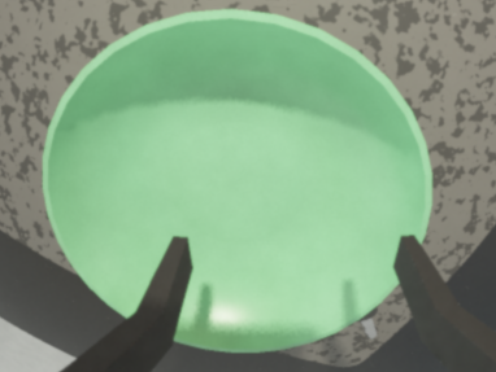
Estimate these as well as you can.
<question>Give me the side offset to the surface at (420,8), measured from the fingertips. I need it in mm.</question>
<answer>63 millimeters right</answer>
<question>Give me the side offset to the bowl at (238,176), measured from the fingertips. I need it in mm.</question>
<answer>24 millimeters left</answer>
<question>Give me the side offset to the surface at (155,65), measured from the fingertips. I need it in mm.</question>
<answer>55 millimeters left</answer>
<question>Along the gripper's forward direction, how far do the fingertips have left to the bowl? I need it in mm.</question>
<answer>approximately 76 millimeters</answer>
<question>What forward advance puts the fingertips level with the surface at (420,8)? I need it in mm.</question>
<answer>approximately 83 millimeters</answer>
